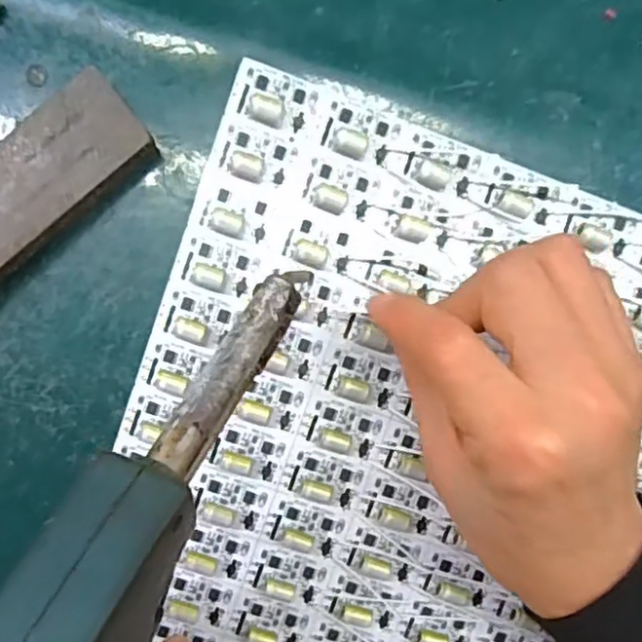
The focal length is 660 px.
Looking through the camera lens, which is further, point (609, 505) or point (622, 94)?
point (622, 94)

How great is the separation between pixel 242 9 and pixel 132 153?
7.1 centimetres

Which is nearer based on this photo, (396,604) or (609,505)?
(609,505)

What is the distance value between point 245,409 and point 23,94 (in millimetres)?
148

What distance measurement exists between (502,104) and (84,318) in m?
0.187

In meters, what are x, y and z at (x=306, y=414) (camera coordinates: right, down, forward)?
(-0.007, 0.040, 0.269)

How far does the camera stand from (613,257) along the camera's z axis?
28.6 centimetres

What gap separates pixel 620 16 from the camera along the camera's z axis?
0.961 feet

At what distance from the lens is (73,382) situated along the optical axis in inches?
10.31

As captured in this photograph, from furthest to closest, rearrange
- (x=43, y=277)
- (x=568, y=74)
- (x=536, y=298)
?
(x=568, y=74)
(x=43, y=277)
(x=536, y=298)

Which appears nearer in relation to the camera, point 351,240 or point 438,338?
point 438,338

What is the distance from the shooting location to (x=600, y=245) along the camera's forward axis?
28.0 cm

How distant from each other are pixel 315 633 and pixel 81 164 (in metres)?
0.211

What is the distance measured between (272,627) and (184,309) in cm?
14.0

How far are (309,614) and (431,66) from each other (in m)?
0.228

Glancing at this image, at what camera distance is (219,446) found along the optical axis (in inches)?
10.41

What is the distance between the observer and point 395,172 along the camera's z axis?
278mm

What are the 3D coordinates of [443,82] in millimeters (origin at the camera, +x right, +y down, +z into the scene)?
(46, -90, 283)

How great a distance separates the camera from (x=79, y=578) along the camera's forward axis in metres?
0.136

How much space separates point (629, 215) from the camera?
0.289 m

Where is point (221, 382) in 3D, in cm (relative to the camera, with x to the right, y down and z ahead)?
(-2.9, 1.9, 18.9)

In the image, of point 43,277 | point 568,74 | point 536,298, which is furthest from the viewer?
point 568,74

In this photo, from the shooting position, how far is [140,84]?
269mm
